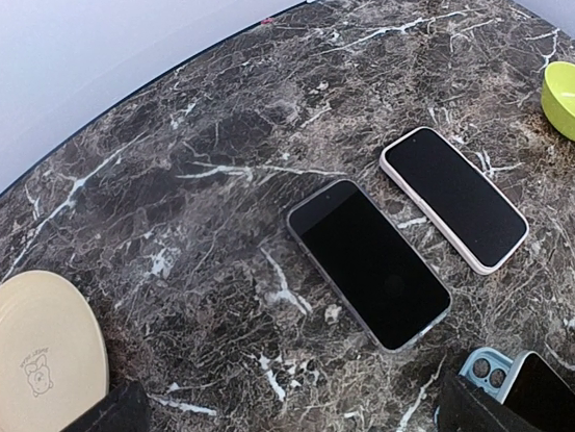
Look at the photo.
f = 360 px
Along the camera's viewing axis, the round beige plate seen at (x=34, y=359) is 10.6in out.
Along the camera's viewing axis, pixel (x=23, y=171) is 16.2in out.
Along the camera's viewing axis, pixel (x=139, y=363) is 10.6in out.
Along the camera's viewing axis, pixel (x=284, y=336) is 10.7in out.
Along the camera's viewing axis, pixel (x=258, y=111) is 15.2in out.
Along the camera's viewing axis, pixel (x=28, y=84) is 13.6in out.
